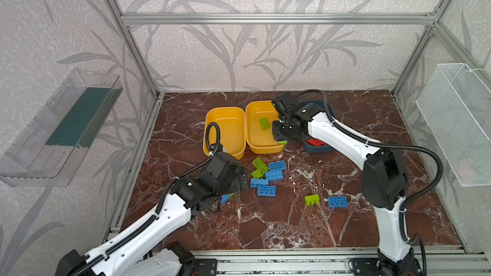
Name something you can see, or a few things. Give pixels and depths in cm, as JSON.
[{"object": "blue lego", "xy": [262, 191], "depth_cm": 90.2}, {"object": "blue lego", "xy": [273, 175], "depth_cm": 93.8}, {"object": "white wire mesh basket", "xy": [479, 151], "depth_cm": 76.7}, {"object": "blue lego", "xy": [278, 165], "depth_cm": 95.9}, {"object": "green lego", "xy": [261, 168], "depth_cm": 95.3}]
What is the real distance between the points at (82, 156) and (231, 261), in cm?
51.8
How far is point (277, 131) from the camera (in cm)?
83.4
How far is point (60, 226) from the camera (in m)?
0.709
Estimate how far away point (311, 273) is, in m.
0.761
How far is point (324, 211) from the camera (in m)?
0.866
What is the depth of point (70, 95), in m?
0.737
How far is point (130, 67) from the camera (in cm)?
107.5
